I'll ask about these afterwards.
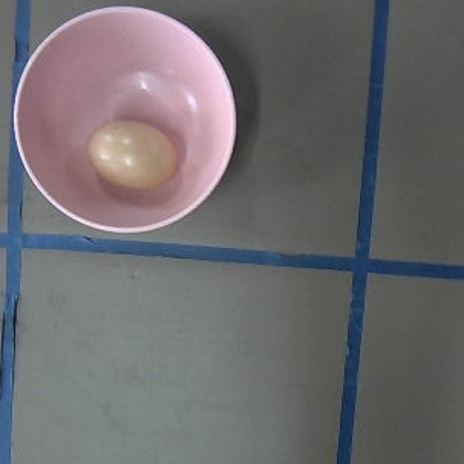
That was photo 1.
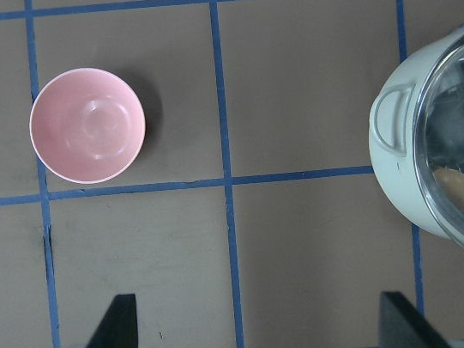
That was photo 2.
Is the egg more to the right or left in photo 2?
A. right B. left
A
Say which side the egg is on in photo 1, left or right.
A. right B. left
B
